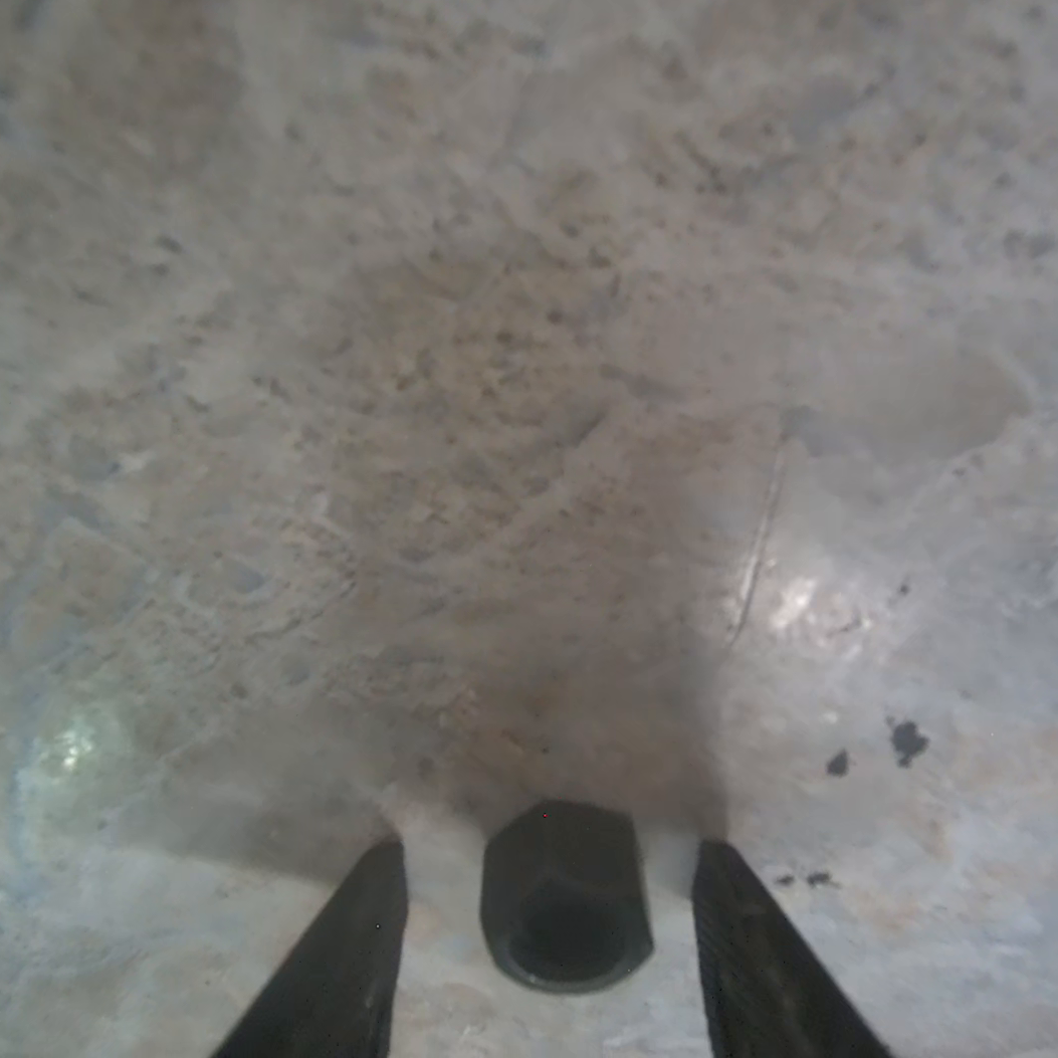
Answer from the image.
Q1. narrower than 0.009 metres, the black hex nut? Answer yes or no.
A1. No.

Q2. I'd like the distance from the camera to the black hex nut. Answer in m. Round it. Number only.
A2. 0.08

